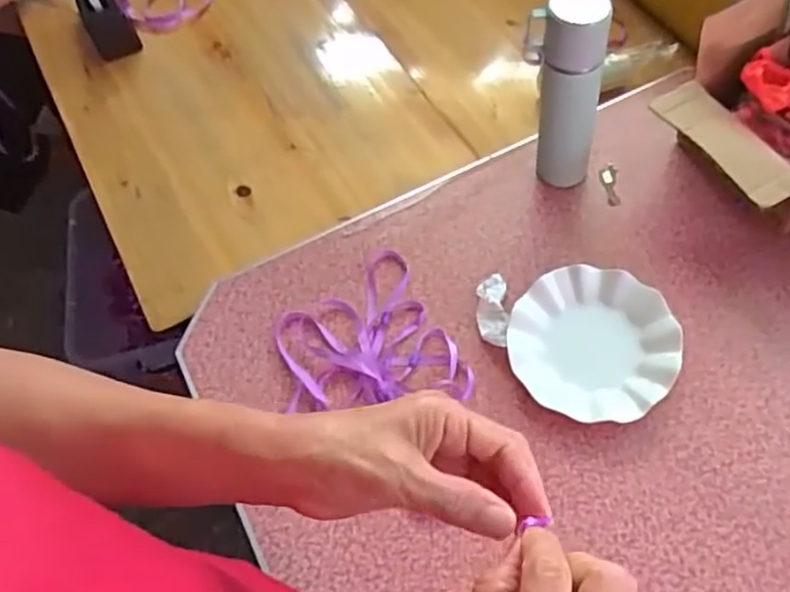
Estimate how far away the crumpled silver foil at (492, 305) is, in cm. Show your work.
Opposite edges: (494, 272), (494, 346)
True span ≈ 8.4 cm
Apparent span = 346 − 272 = 74 px
Focal length ≈ 680 px
Distance from the camera = focal length × true span / apparent span = 680 × 8.4 / 74 = 77.2 cm
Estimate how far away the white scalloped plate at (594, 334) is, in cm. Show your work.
Opposite edges: (505, 343), (683, 343)
True span ≈ 19.3 cm
Apparent span = 683 − 505 = 178 px
Distance from the camera = focal length × true span / apparent span = 680 × 19.3 / 178 = 73.7 cm
